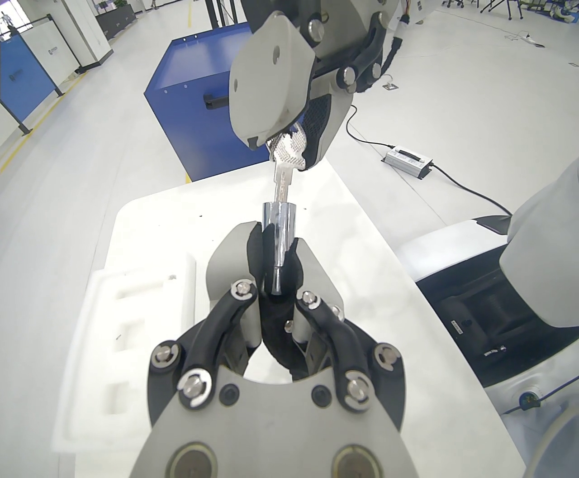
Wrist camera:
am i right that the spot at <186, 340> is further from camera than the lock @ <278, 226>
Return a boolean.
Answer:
False
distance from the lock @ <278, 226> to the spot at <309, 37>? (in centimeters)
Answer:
8.7 centimeters.
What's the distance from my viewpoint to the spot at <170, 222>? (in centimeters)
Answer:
53.6 centimeters.
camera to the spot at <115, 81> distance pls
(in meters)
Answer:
3.399 meters.
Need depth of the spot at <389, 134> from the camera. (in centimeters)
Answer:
164.6 centimeters.
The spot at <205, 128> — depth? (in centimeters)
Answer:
58.2 centimeters.
